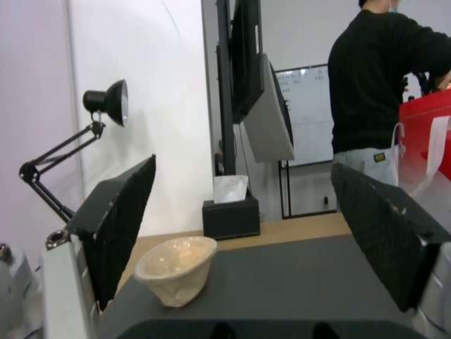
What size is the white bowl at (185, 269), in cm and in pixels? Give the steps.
Real size ≈ 13.7 cm
Endpoints: (159, 245), (203, 286)
Size in pixels = √((203 - 159)² + (286 - 245)²) = 60 px
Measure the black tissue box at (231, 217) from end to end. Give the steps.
Real size ≈ 19.4 cm
Endpoints: (203, 221), (258, 215)
Size in pixels = √((258 - 203)² + (221 - 215)²) = 55 px
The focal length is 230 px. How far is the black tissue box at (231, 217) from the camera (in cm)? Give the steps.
Depth = focal length · real size / size in pixels = 230 · 19.4 / 55 = 81.1 cm
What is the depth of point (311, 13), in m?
3.110
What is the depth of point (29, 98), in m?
0.918
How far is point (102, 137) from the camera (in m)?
0.950
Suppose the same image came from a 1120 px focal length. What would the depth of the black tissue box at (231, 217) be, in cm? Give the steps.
Depth = focal length · real size / size in pixels = 1120 · 19.4 / 55 = 395.1 cm
